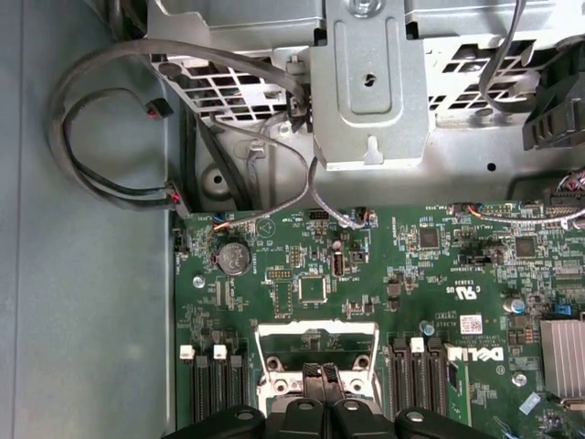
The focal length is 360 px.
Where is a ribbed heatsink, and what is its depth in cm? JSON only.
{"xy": [562, 352], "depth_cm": 20.6}
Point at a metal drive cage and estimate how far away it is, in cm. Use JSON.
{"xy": [370, 82], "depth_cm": 15.2}
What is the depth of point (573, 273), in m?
0.218
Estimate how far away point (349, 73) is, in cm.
15.2
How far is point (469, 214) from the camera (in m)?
0.224
